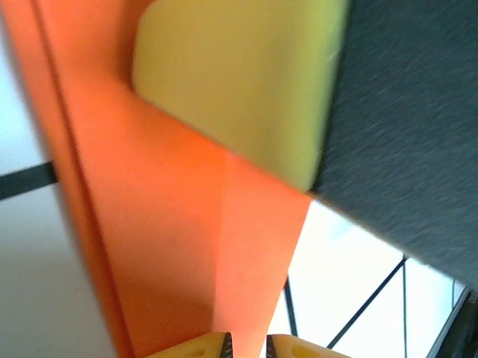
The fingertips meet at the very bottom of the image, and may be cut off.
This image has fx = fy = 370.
(1) Are the gripper fingertips closer than 6 centimetres to the orange paper at (181, 223)?
A. No
B. Yes
Solution: B
